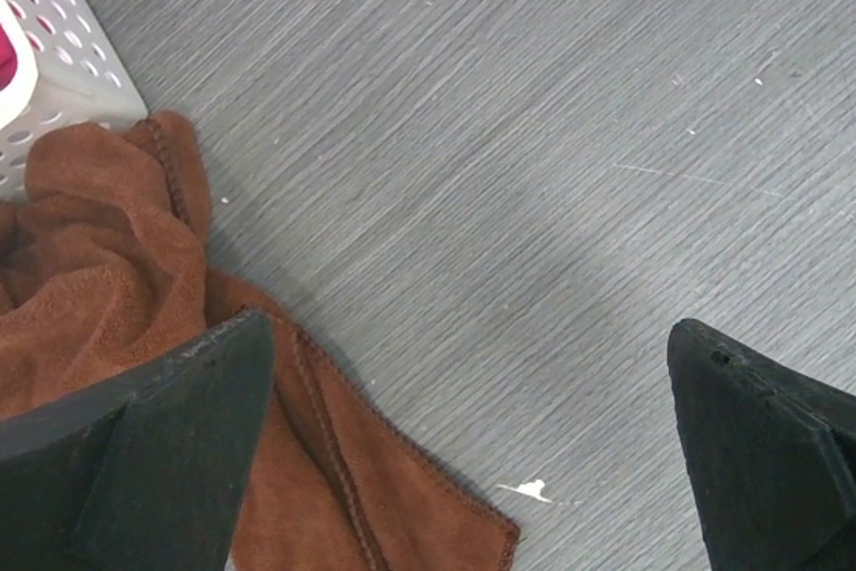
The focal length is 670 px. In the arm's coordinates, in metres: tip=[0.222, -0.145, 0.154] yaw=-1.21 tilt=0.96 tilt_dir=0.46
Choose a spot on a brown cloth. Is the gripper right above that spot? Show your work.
Brown cloth: at (85, 290)
Where the gripper would land: (516, 313)
Error right in the image ≈ -0.151 m
Error up in the image ≈ 0.009 m
Image right, in the arm's axes = (cos(yaw), sin(yaw)) = (cos(-1.21), sin(-1.21)) = (0.353, -0.936)
Image up, in the arm's axes = (-sin(yaw), cos(yaw)) = (0.936, 0.353)
Move = error right * image right + error up * image up = -0.151 * (0.353, -0.936) + 0.009 * (0.936, 0.353) = (-0.045, 0.145) m
Target = tip + move = (0.222, -0.145) + (-0.045, 0.145) = (0.177, 0.000) m
Length of the move = sqrt((-0.045)^2 + 0.145^2) = 0.152 m
Lined up (within 0.02 m)? 0.152 >= 0.02, so no
